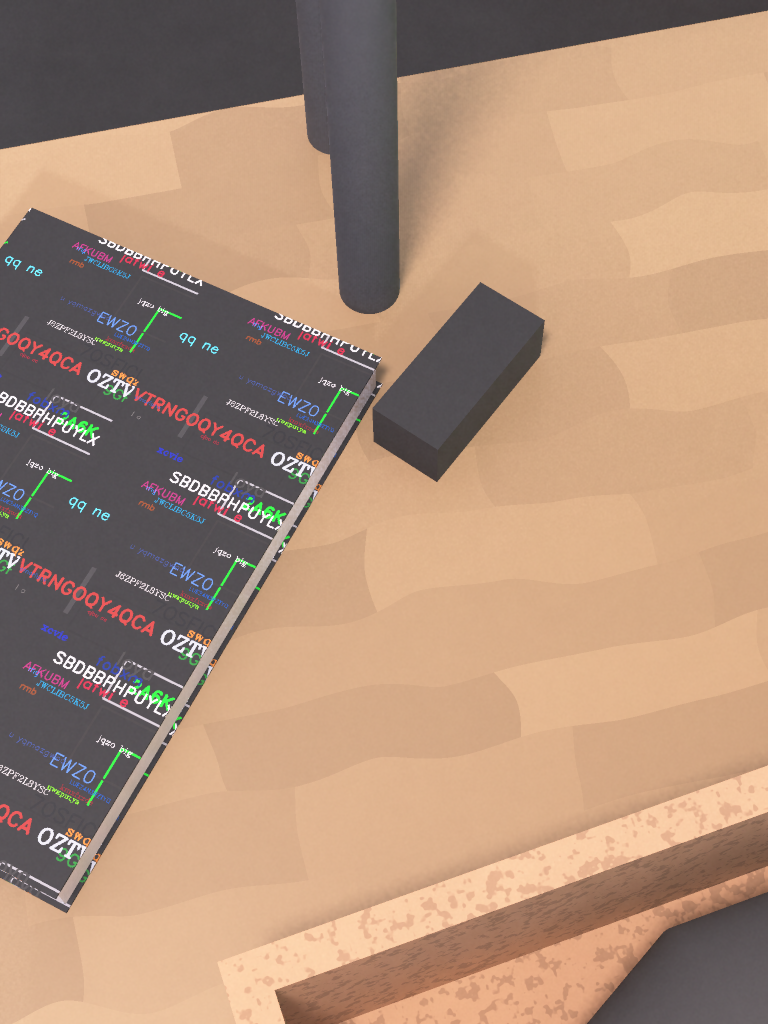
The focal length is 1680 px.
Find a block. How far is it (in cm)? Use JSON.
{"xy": [457, 381], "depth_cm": 56.0}
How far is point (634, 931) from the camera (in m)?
0.496
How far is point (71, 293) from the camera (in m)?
0.584
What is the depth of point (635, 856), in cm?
43.3
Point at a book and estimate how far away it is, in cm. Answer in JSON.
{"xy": [135, 516], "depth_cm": 54.4}
